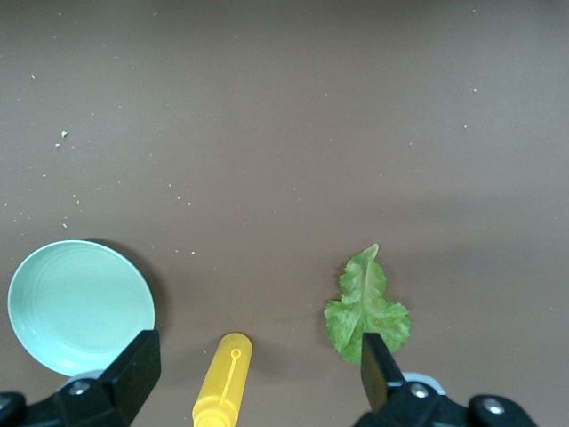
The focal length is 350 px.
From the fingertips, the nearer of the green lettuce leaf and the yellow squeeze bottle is the yellow squeeze bottle.
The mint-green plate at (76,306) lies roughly 429 mm from the fingertips.
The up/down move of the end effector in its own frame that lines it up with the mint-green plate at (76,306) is 104 mm down.
